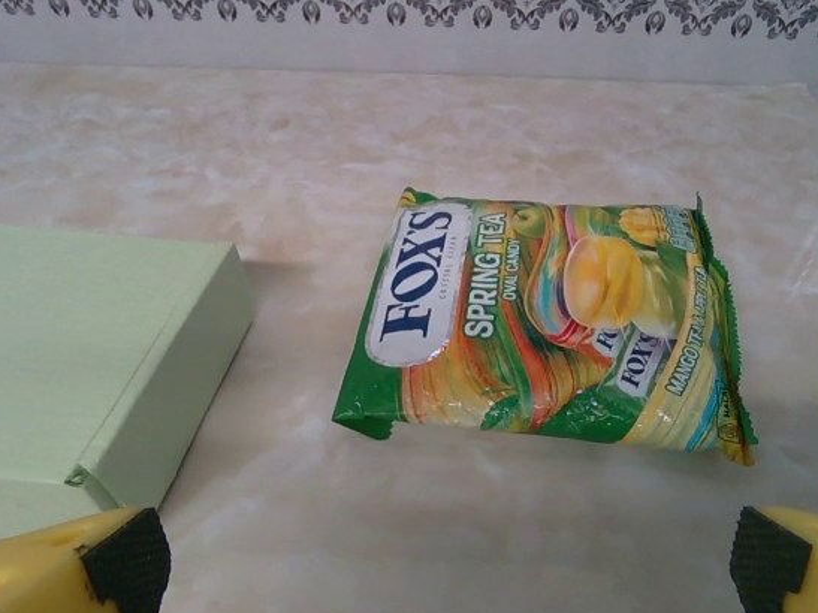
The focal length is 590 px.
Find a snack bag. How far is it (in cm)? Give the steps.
Location: (528, 317)
Edge pixels: (365, 309), (736, 335)
Span in the image = √((736 - 365)² + (335 - 309)²) = 372 px
Physical span ≈ 14.3 cm
Distance from the camera = focal length · physical span / span in the image = 590 · 14.3 / 372 = 22.7 cm
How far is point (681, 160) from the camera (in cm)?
35.5
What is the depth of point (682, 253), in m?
0.25
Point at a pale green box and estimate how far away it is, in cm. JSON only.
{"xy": [106, 335], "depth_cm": 19.1}
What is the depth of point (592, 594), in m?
0.18
